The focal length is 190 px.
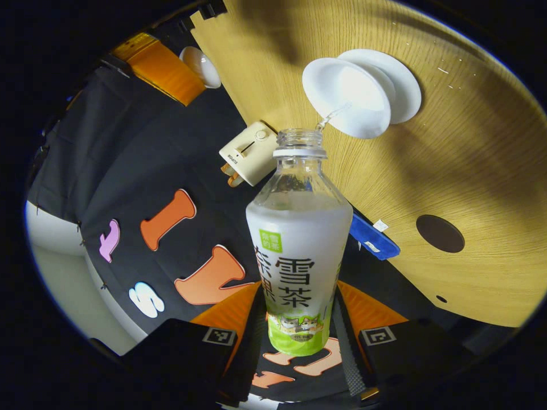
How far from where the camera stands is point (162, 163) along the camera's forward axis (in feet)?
1.878

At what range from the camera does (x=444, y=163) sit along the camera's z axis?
120mm

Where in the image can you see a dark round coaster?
(439, 233)

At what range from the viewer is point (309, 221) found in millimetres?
76

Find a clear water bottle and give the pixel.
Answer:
(297,250)

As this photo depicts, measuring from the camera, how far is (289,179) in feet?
0.299

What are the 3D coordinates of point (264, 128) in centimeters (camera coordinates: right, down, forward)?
(-3.1, -23.8, 46.1)

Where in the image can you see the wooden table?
[480,171]

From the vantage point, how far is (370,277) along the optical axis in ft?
1.657

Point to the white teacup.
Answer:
(346,97)

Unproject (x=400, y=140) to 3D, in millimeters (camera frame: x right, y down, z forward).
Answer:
(138, -83, 154)

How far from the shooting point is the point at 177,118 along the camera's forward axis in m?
0.519

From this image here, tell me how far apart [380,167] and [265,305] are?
0.248 m

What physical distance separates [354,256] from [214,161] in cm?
60.4

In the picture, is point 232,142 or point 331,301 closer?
point 331,301

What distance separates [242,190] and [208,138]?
0.789ft

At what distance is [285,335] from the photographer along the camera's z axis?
0.105 metres

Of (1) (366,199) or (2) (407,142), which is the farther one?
(1) (366,199)

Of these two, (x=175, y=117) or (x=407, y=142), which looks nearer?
(x=407, y=142)

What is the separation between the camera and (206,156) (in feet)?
1.916

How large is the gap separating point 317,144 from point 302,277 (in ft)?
0.260
